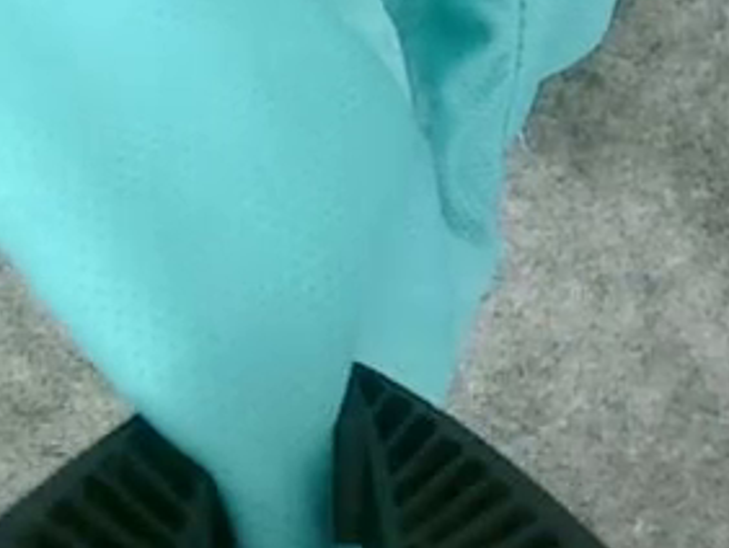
point <1, 358> vs point <283, 536> closest - Point <283, 536>.
